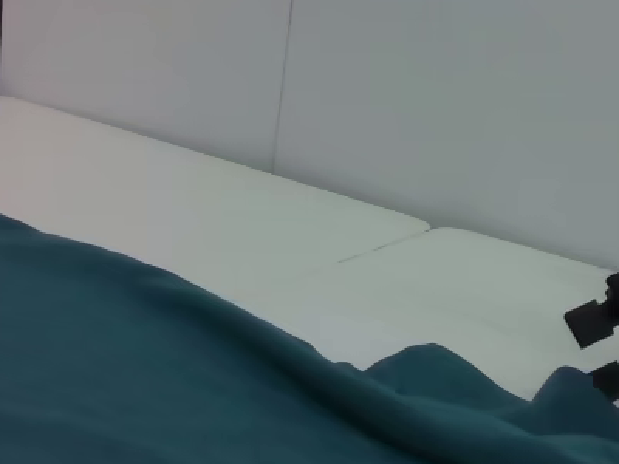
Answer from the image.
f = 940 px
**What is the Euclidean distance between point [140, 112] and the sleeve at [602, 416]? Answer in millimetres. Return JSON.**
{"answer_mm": 715}

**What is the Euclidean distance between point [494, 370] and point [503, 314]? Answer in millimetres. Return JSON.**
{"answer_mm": 102}

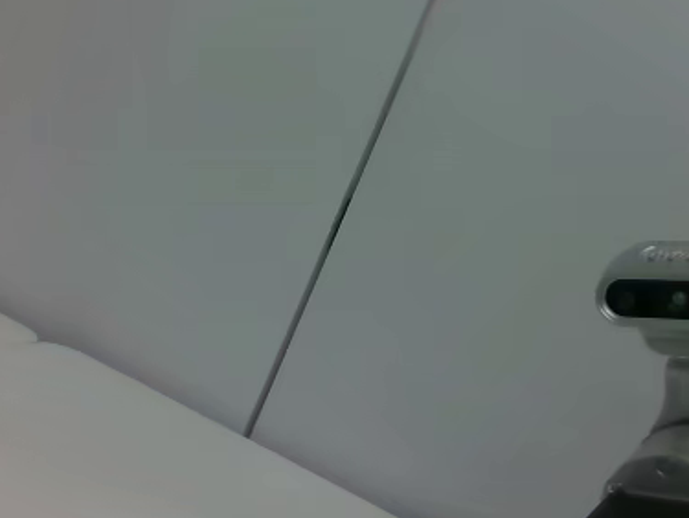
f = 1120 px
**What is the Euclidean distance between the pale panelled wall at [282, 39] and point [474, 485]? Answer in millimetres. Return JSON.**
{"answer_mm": 384}

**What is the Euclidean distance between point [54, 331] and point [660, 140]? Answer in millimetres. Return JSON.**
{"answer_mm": 512}

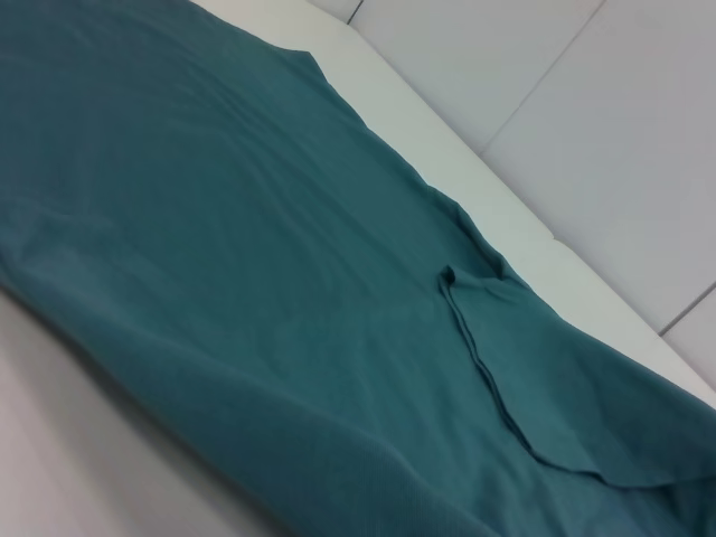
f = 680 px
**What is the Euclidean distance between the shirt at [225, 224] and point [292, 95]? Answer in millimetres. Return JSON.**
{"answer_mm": 336}

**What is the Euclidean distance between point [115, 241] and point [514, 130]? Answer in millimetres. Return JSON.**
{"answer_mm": 837}

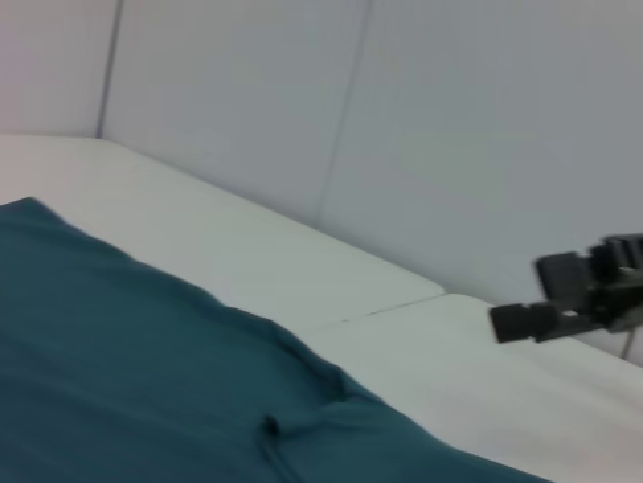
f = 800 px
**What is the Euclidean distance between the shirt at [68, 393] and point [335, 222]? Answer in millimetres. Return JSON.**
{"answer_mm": 566}

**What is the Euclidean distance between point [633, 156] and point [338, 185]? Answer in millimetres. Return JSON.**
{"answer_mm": 340}

